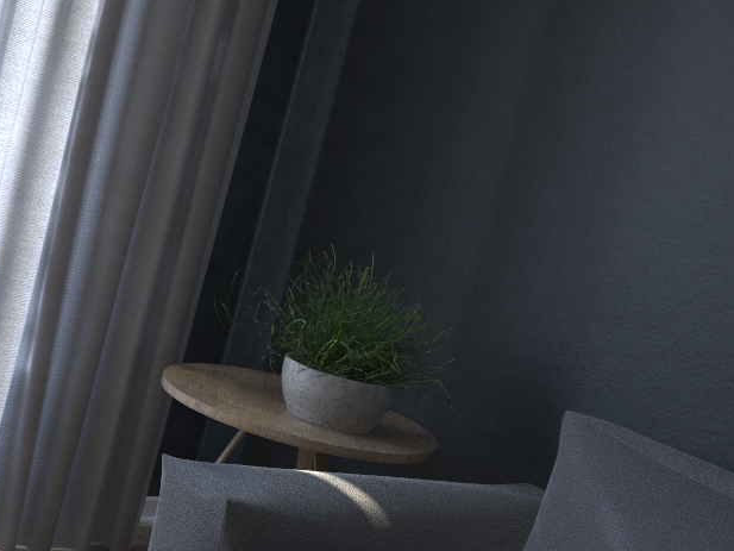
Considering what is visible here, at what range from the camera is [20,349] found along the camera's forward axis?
2482mm

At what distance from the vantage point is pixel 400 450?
2.04m

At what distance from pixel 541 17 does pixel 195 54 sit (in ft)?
2.72

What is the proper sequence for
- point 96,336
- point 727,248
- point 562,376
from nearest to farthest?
point 727,248 < point 562,376 < point 96,336

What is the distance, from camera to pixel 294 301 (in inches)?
114

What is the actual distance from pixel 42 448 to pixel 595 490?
147 centimetres

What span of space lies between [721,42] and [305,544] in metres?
1.24

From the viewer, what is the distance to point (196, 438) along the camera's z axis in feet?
10.1

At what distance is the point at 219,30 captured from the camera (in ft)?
8.46

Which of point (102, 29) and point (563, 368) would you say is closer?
point (563, 368)

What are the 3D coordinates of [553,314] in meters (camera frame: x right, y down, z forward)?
(0.39, 0.08, 2.25)

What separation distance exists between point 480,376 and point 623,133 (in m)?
0.61

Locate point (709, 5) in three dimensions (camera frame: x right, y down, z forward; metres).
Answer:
(0.66, -0.52, 2.10)

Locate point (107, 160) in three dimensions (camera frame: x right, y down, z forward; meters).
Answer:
(-0.63, -0.28, 2.52)

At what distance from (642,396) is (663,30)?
0.73 metres

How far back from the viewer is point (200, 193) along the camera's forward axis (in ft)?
8.72

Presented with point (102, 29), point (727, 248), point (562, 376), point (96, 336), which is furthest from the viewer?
point (96, 336)

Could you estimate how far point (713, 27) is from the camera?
2.08 metres

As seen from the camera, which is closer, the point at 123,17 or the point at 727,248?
the point at 727,248

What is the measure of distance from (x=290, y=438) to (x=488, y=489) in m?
0.38

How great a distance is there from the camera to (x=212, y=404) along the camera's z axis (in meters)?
1.99

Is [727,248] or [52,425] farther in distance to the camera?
[52,425]

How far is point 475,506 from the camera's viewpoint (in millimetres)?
1866
